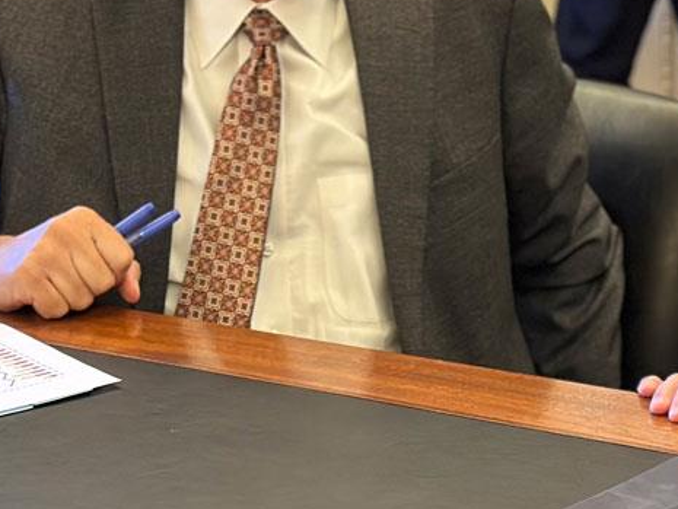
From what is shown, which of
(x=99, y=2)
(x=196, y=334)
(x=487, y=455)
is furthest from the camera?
(x=99, y=2)

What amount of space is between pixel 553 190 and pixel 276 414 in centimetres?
70

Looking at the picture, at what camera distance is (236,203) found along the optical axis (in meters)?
2.52

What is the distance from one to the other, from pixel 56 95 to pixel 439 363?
0.70 metres

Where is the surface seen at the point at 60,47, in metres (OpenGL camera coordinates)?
(-0.32, 0.24, -2.53)

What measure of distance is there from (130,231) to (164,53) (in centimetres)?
30

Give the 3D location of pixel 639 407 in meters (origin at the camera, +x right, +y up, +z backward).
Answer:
(0.27, -0.14, -1.88)

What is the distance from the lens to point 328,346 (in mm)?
2104

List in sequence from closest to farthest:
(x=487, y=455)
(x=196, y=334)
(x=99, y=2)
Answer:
1. (x=487, y=455)
2. (x=196, y=334)
3. (x=99, y=2)

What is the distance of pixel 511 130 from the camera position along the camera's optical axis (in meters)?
2.54

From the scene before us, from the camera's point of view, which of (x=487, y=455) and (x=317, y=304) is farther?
(x=317, y=304)

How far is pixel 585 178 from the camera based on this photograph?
8.20ft

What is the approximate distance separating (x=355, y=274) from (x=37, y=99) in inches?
16.5

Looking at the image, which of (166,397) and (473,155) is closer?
(166,397)

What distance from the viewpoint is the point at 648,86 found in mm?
5089

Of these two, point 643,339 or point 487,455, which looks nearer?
point 487,455

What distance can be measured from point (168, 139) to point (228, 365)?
537 millimetres

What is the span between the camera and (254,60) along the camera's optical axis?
255 centimetres

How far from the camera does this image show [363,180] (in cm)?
254

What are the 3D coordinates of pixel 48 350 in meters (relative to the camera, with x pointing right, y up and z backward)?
(-0.28, -0.09, -2.10)

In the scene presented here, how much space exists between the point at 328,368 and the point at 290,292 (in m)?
0.51

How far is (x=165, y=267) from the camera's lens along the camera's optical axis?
2.49 m

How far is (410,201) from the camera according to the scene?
8.16ft
